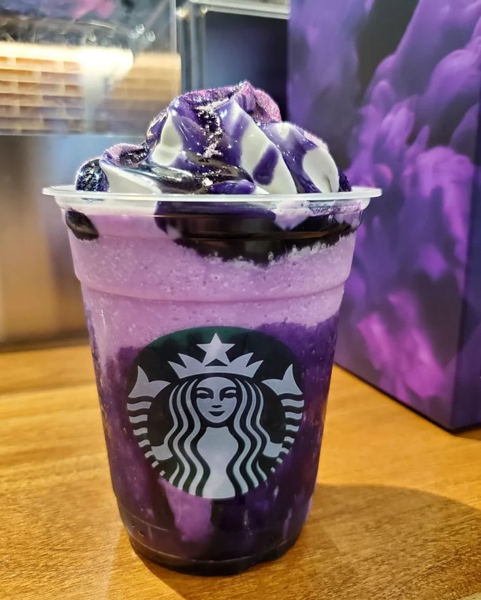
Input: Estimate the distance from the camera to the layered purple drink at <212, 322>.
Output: Around 24.2 centimetres
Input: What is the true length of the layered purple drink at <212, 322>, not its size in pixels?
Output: Around 14.0 centimetres
